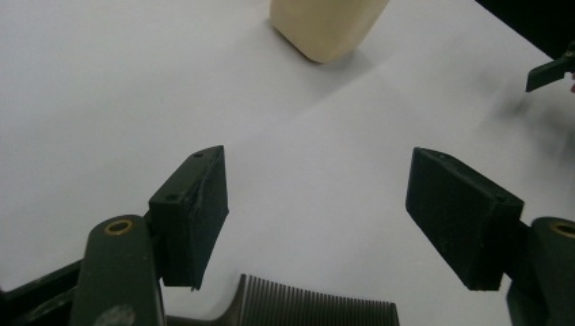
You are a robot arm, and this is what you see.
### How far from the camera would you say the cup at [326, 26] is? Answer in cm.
25.1 cm.

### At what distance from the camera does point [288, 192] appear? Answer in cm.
21.0 cm.

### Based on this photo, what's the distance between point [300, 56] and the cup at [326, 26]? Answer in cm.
4.3 cm.

